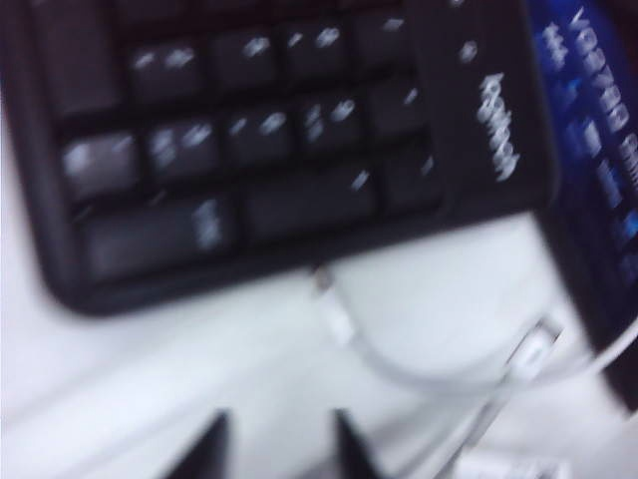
The extra depth of pixel (433, 359) over pixel (14, 62) is 6 centimeters.
The extra depth of pixel (620, 341) over pixel (24, 447) is 6 centimeters.
The extra depth of pixel (593, 270) over pixel (189, 223) is 6 centimeters.
Pixel (60, 412) is at a depth of 13 centimeters.
In the real scene, pixel (189, 223) and pixel (620, 341) are separated by 17 centimeters, point to point.
